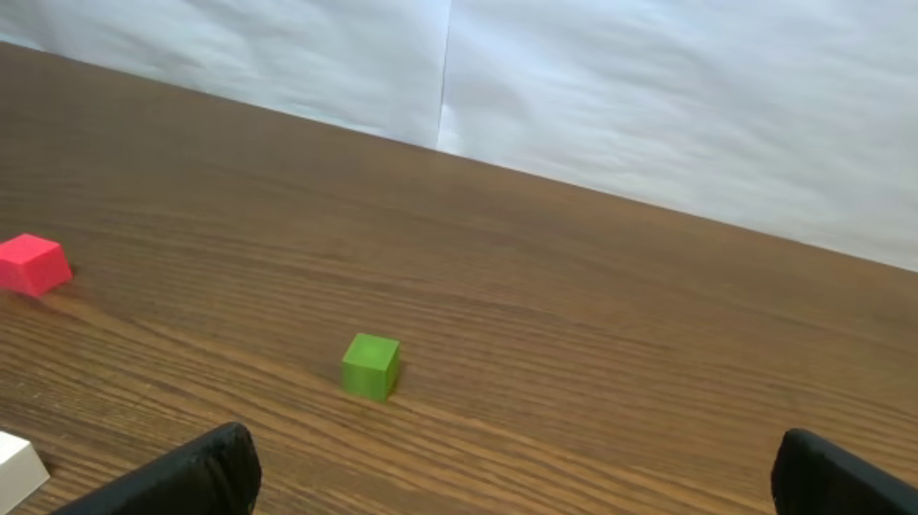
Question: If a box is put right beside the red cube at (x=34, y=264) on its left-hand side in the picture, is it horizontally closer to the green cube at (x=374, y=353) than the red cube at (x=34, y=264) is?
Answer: No

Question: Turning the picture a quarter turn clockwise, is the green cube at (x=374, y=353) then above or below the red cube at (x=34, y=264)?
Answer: Below

